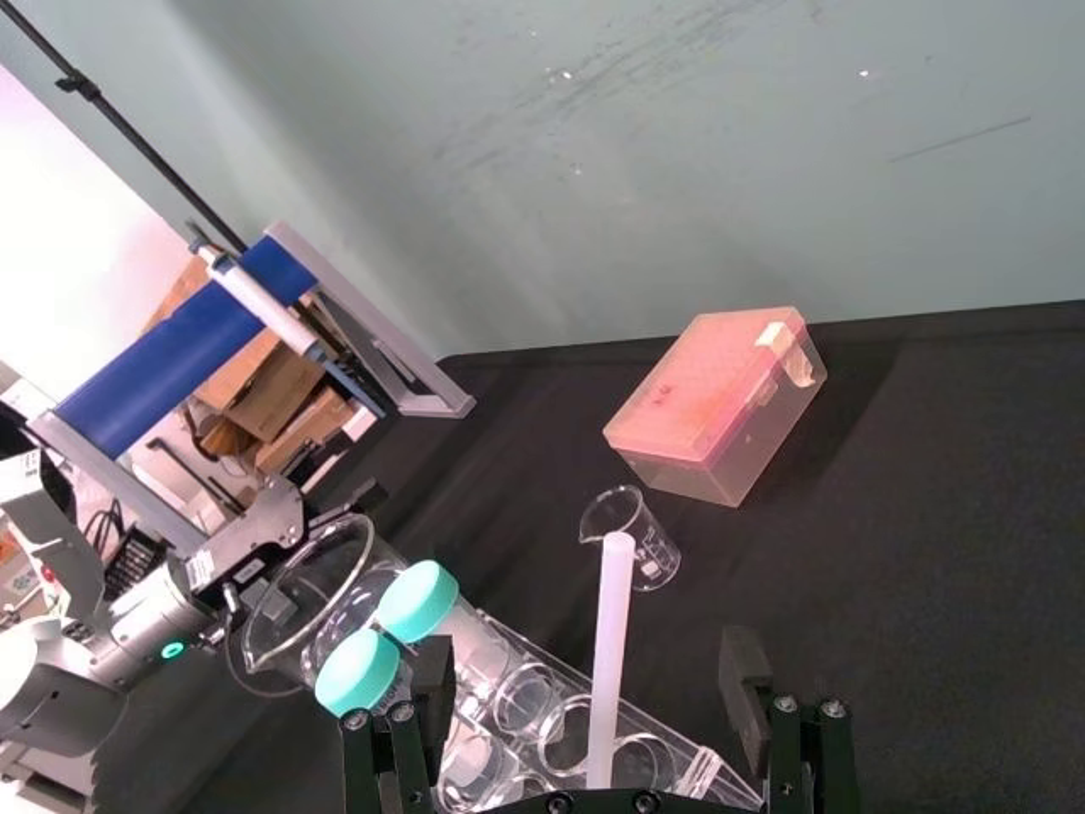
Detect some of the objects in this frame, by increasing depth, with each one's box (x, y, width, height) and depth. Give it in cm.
- white plastic stick: [587, 531, 47, 258], 14.5 cm
- tube with teal cap: [314, 629, 98, 88], 25.8 cm
- tube with teal cap: [375, 560, 142, 140], 27.0 cm
- pink pipette tip box: [604, 307, 223, 200], 37.2 cm
- small glass beaker: [580, 485, 102, 107], 38.3 cm
- small glass beaker: [241, 516, 164, 171], 40.9 cm
- cardboard box: [254, 387, 99, 86], 186.4 cm

